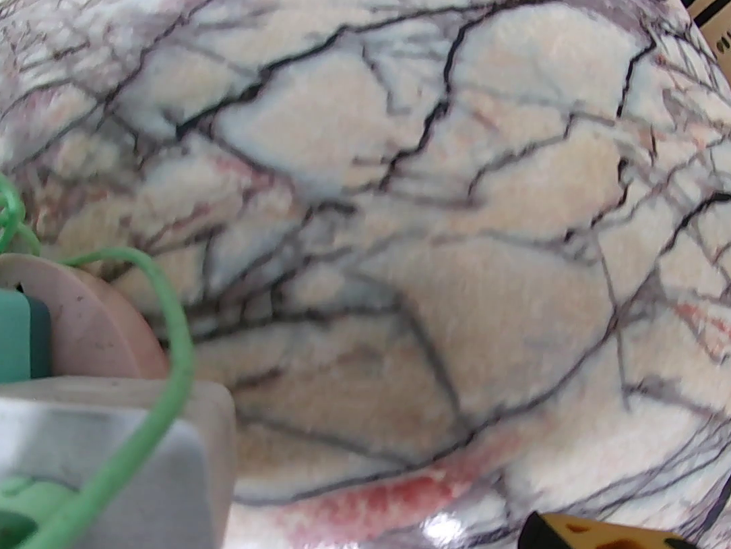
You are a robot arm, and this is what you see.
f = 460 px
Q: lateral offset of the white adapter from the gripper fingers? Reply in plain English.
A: Should be 1.1 inches to the left.
